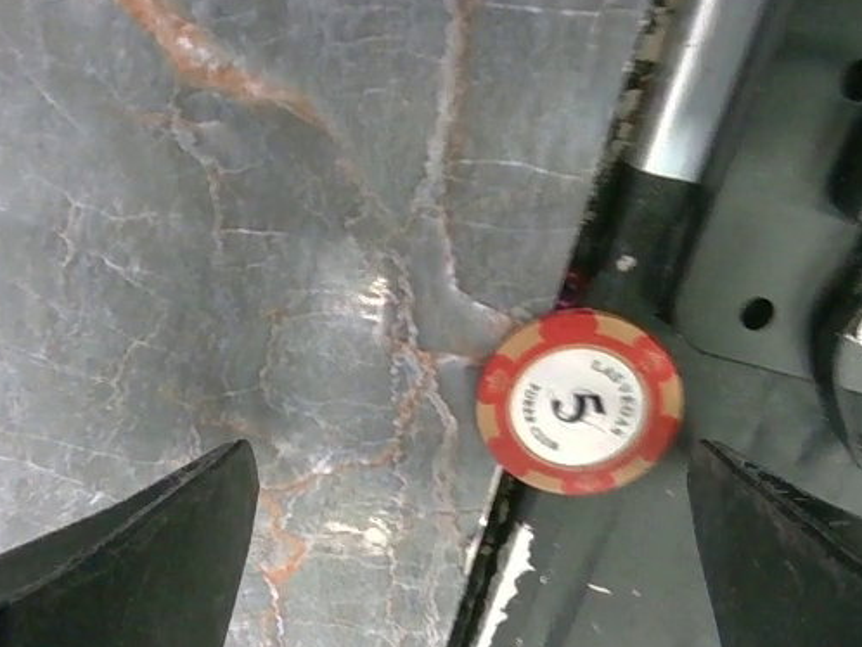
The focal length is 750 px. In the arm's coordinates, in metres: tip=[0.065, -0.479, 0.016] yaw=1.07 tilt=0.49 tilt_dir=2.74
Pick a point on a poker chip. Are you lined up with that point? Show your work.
Poker chip: pixel (578, 414)
Where the gripper would land: (472, 443)
Offset right in the image ≈ 0.022 m
Offset up in the image ≈ 0.008 m
Image right, in the arm's axes = (cos(yaw), sin(yaw)) = (cos(1.07), sin(1.07)) = (0.480, 0.877)
Image up, in the arm's axes = (-sin(yaw), cos(yaw)) = (-0.877, 0.480)
Move = offset right × image right + offset up × image up = 0.022 × (0.480, 0.877) + 0.008 × (-0.877, 0.480) = (0.004, 0.023) m
Target = tip + move = (0.065, -0.479) + (0.004, 0.023) = (0.069, -0.456) m
Length of the move = √(0.004² + 0.023²) = 0.023 m
Lined up (within 0.02 m)? 0.023 ≥ 0.02, so no
